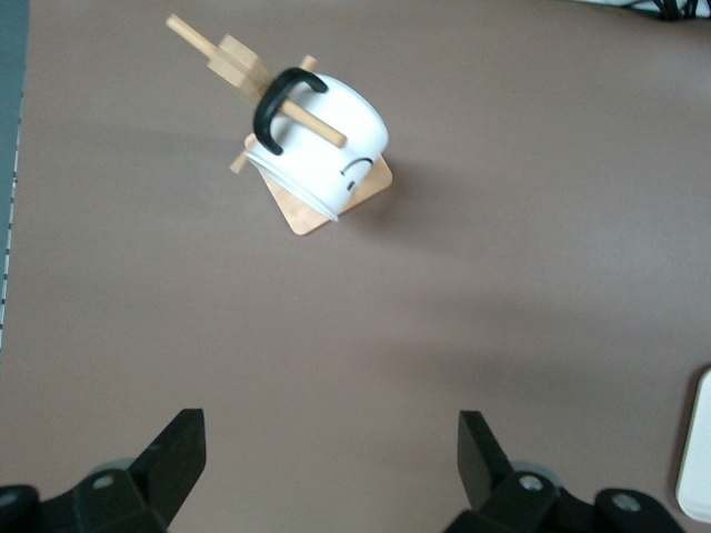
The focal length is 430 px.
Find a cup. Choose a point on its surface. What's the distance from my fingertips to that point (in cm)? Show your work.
Where the fingertips would meet: at (332, 433), depth ~ 16.4 cm
Cup: at (322, 172), depth ~ 32.7 cm
Forward = object depth - fingertip depth = 32.7 - 16.4 = 16.3 cm
Right of the fingertips ~ -1.7 cm
Down from the fingertips ~ -13.7 cm
Distance = sqrt(forward**2 + right**2 + down**2) = sqrt(16.3**2 + (-1.7)**2 + (-13.7)**2) = 21.4 cm
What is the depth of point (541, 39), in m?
0.582
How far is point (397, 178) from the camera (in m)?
0.609
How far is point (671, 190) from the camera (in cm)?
58.0
